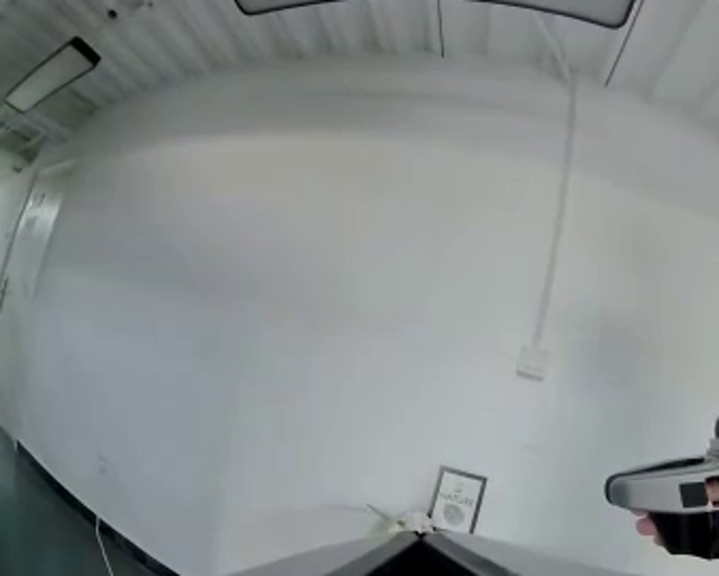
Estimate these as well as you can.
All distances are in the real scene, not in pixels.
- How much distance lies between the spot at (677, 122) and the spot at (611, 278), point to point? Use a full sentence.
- The real-world distance between the spot at (677, 122) and the spot at (611, 278) is approximately 94 centimetres.
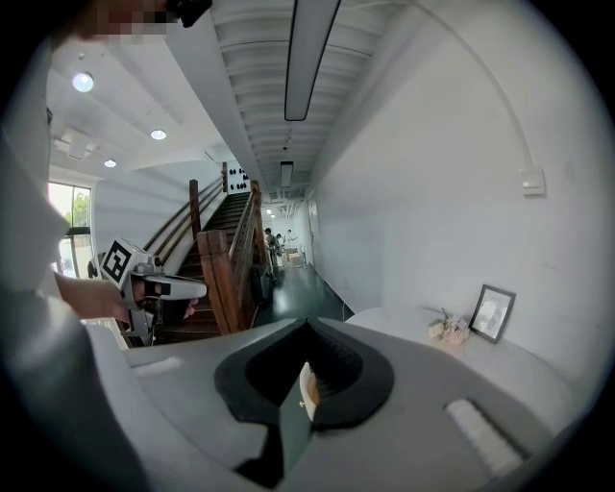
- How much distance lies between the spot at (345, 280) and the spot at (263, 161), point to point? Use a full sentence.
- The real-world distance between the spot at (345, 280) and the spot at (263, 161) is approximately 264 centimetres.
